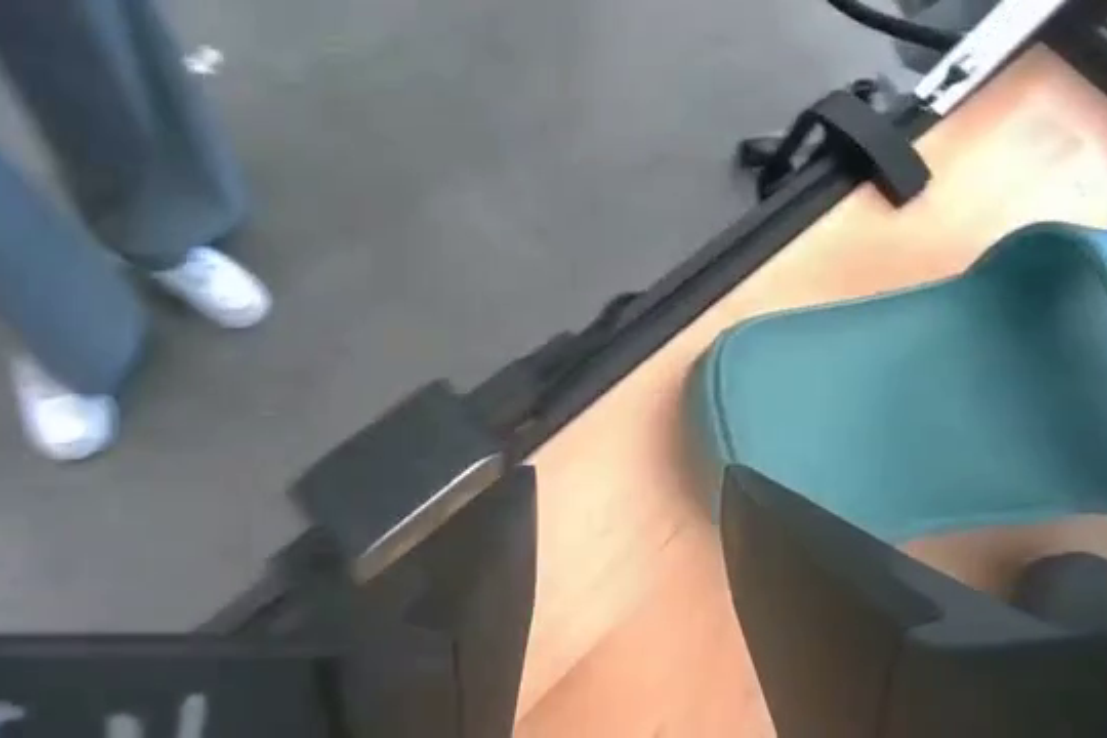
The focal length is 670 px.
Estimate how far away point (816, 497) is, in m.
0.212
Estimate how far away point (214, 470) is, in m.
1.058
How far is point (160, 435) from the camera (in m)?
1.060
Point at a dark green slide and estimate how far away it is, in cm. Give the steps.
Pixel: (970, 400)
Opposite edges: (954, 277), (983, 523)
Size in the image = sqrt((983 - 954)**2 + (523 - 277)**2) = 248 px
Actual size ~ 9.3 cm
Distance from the camera = focal length * actual size / size in the image = 670 * 9.3 / 248 = 25.1 cm
